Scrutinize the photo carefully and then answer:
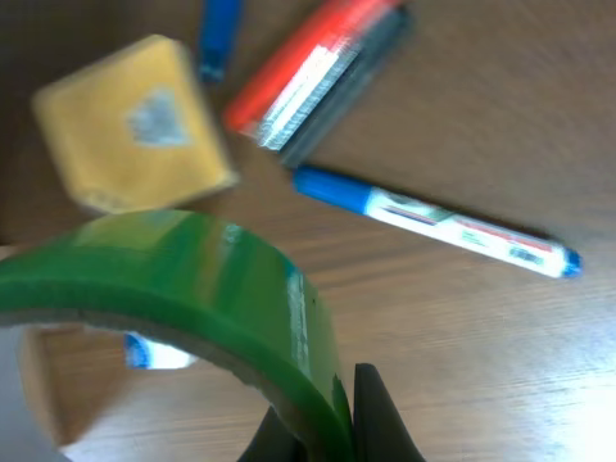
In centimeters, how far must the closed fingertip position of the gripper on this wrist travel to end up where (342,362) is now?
13.6

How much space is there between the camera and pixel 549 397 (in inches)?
7.97

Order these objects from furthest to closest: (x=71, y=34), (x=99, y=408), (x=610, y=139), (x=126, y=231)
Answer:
(x=99, y=408) → (x=71, y=34) → (x=610, y=139) → (x=126, y=231)

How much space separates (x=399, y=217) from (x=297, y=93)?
77mm

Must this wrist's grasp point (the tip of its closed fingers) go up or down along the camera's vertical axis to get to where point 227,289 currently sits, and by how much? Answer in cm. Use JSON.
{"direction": "up", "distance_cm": 2.5}

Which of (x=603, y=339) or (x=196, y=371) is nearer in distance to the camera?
(x=603, y=339)

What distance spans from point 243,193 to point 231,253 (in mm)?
145

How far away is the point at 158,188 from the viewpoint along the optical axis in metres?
0.224

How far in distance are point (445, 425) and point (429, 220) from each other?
4.40 inches

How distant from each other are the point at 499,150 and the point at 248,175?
12.9 cm

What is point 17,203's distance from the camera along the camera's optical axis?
10.22 inches

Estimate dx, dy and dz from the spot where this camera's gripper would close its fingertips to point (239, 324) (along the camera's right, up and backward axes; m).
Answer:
(-0.016, 0.021, 0.034)

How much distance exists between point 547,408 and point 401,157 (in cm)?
14.8

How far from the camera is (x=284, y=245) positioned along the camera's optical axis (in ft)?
0.740

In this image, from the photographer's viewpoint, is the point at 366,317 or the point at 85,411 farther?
the point at 85,411

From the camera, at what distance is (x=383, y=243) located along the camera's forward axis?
214 mm

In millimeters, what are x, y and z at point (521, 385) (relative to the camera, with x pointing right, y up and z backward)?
(109, -79, -205)

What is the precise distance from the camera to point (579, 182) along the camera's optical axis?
0.190 m

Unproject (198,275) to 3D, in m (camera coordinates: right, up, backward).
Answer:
(-0.018, -0.007, -0.069)

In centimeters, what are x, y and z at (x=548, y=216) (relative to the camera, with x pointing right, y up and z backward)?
(11.7, 0.7, -19.5)

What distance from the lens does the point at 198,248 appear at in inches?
3.18

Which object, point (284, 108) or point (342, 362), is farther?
point (342, 362)

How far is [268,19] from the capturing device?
21.5cm

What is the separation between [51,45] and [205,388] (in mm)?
215

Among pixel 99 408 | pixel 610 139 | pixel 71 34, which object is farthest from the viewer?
pixel 99 408

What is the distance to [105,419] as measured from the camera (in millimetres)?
261

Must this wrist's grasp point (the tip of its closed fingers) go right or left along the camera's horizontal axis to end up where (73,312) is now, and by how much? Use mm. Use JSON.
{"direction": "left", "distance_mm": 37}
